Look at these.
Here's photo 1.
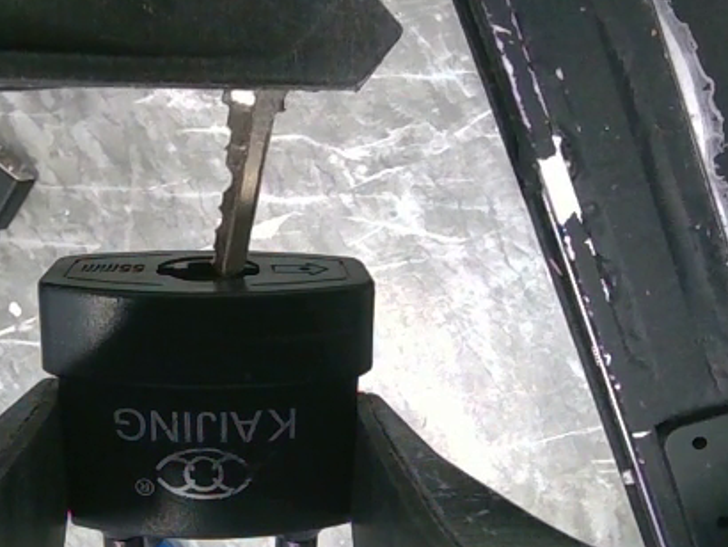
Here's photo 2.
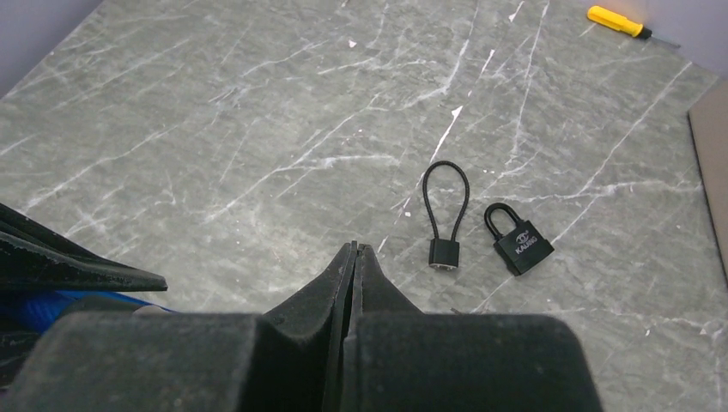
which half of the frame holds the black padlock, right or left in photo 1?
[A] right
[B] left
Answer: [B]
